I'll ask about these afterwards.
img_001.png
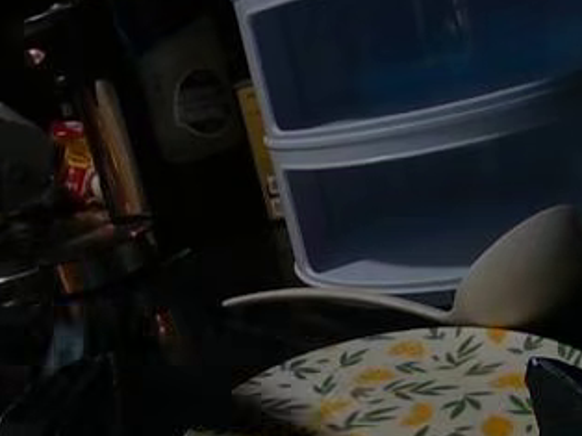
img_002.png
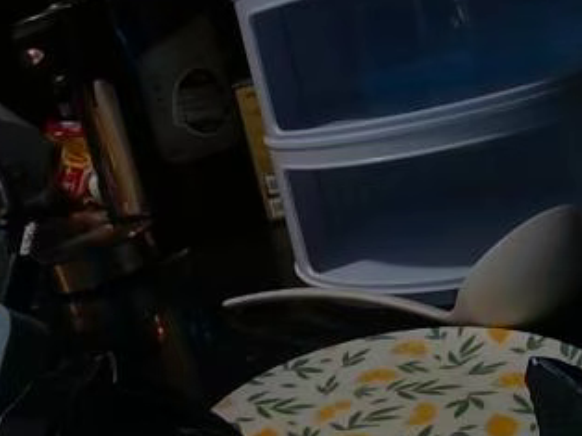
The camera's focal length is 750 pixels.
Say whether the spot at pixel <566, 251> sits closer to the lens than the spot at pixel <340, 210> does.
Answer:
yes
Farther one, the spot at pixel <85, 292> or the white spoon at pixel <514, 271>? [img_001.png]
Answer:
the spot at pixel <85, 292>
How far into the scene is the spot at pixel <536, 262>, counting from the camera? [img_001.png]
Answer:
14.6 inches
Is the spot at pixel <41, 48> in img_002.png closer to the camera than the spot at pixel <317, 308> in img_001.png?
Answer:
no
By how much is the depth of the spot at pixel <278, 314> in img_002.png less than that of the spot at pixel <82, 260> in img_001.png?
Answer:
8.3 inches
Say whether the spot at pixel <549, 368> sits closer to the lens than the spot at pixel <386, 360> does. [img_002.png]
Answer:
yes
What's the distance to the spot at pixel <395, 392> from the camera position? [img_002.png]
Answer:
14.3 inches
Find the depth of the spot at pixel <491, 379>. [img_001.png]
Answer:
13.8 inches
